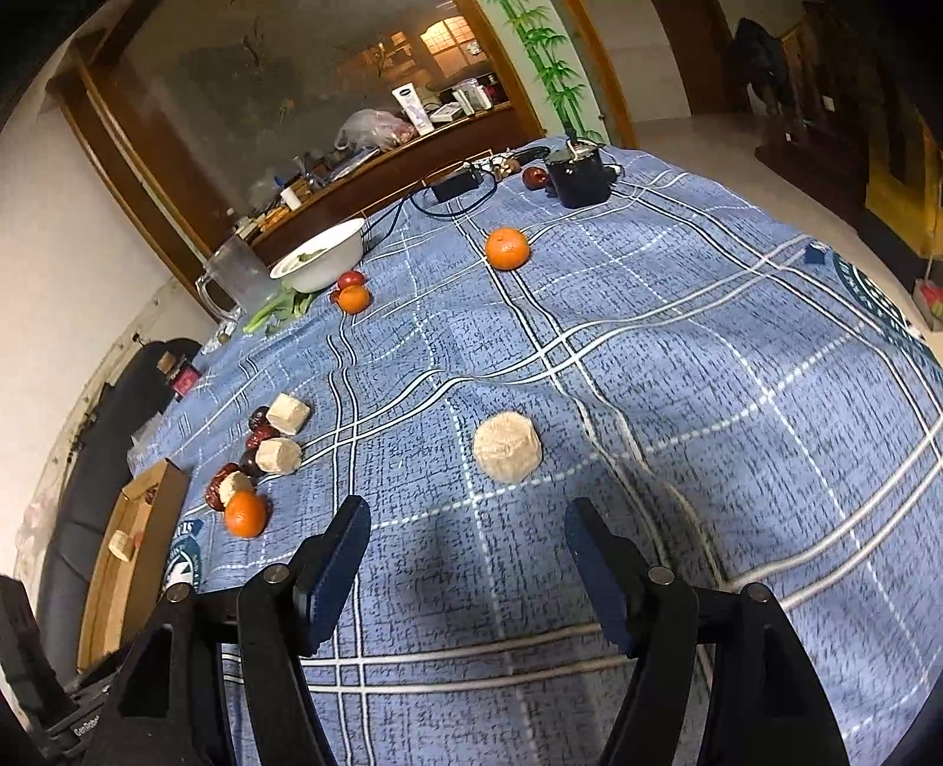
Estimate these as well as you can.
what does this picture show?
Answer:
A gripper's view of a cloth-covered table indoors, with fruit, pale chunks, a bowl and some cables on it.
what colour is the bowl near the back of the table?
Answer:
white
What's the distance from my viewpoint to the black box at (578, 174), in inches? Just the number.
Answer:
10.9
I'm about to grab the lone beige chunk at (506, 447). How wide is it, in inches? Just the number.
Answer:
1.1
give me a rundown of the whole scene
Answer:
A two-fingered gripper is open over a table covered with a plaid cloth, with a pale round chunk lying ahead between the fingers. Orange fruits, dark red fruits and more pale chunks are scattered to the left and further back, along with a bowl, a clear mug and some green leaves. Behind the table there's a cluttered wooden ledge, and an open cardboard box sits off to the left.
The lone beige chunk at (506, 447) is how far from the camera, in inches? Just the number.
Answer:
6.0
Depth estimate for the red fruit at (535, 176), please. (in inches) Just the number.
Answer:
14.4
